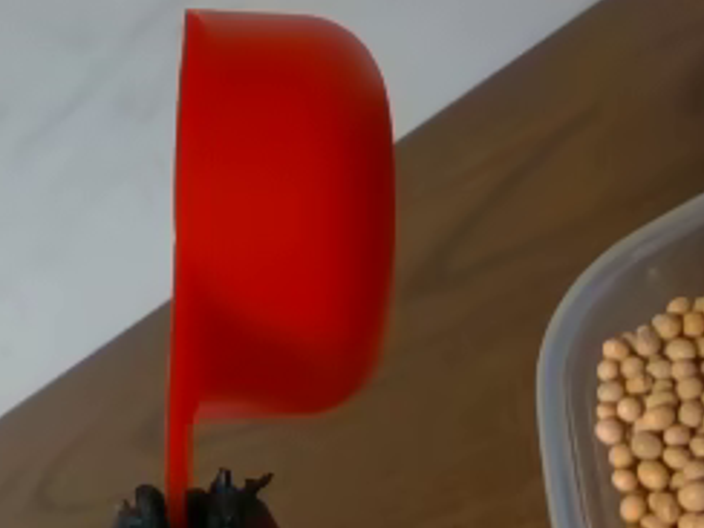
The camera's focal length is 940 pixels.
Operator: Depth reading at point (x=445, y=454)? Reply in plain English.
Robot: I'd estimate 37.0 centimeters.
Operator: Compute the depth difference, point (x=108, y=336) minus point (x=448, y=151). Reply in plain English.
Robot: Point (x=108, y=336) is farther by 14.8 centimeters.
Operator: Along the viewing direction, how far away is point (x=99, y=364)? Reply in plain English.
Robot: That's 62.6 centimeters.
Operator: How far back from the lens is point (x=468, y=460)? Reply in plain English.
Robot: Looks like 36.2 centimeters.
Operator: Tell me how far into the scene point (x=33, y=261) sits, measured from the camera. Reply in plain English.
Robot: I'd say 57.4 centimeters.
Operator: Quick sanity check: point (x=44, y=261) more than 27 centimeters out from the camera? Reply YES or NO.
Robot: YES
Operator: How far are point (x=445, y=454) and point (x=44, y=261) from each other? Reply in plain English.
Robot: approx 31.6 centimeters
